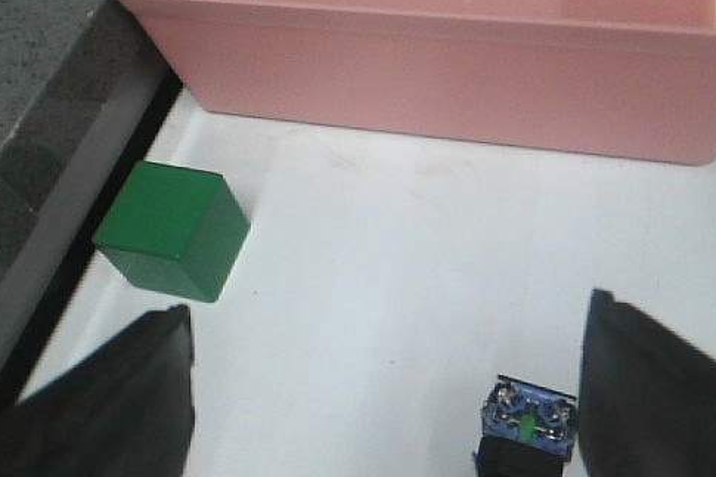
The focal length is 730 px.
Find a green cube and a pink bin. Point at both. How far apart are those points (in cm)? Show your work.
Green cube: pixel (174, 228), depth ~ 33.0 cm
Pink bin: pixel (575, 6), depth ~ 43.6 cm
Gap across the image ~ 24.5 cm
Depth gap = 43.6 - 33.0 = 10.6 cm
Total distance = sqrt(gap across the image**2 + depth gap**2) = sqrt(24.5**2 + 10.6**2) = 26.7 cm
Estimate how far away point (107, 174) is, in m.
0.362
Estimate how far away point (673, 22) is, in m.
0.418
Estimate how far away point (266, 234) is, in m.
0.378
